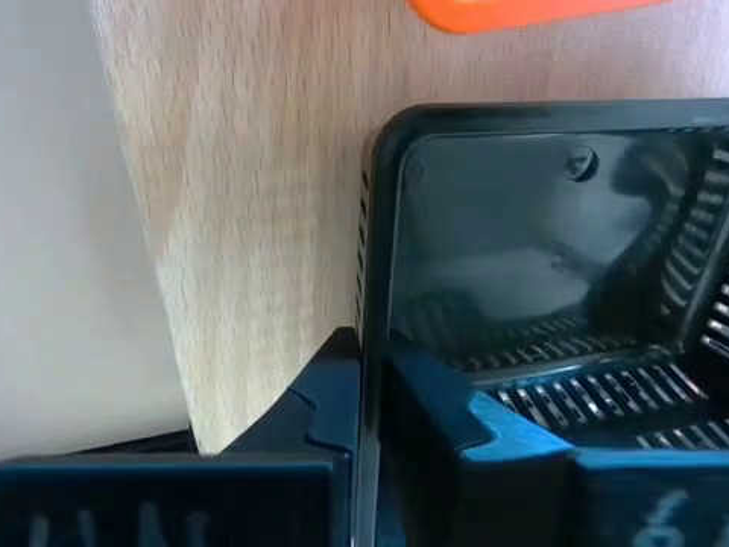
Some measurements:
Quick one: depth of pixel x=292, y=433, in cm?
~6.2 centimeters.
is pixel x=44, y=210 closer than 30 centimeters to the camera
Yes.
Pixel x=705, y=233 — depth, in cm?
~17.8 centimeters.
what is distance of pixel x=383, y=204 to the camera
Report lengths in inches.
~3.3 inches.
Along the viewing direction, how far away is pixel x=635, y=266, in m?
~0.184 meters.
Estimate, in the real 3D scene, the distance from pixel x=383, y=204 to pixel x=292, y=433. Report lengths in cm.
~4.0 centimeters.
